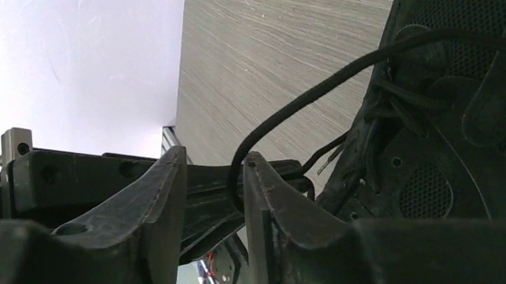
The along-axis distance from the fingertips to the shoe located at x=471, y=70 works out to 2.4 cm.
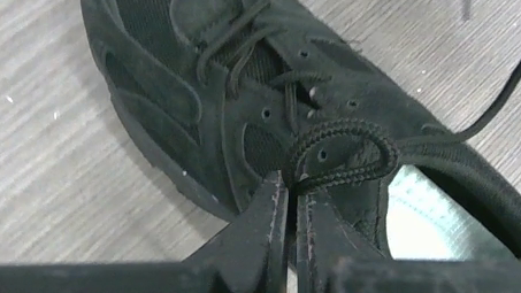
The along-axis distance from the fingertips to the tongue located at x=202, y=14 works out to 8.8 cm.
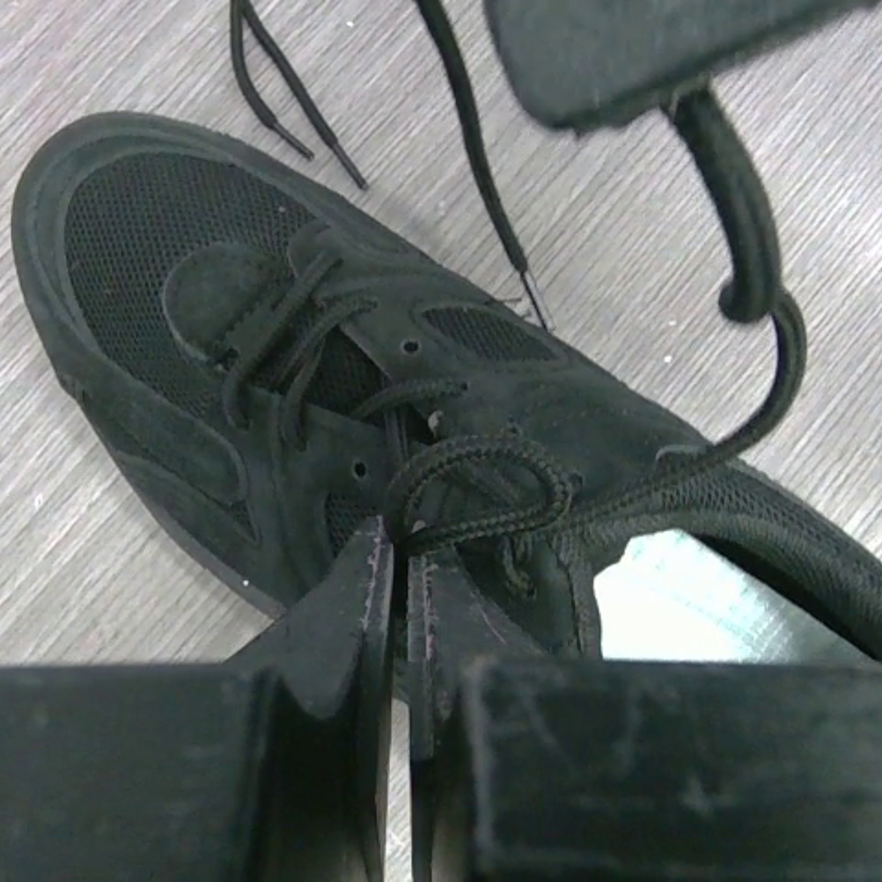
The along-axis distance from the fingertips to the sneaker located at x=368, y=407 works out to 2.8 cm.
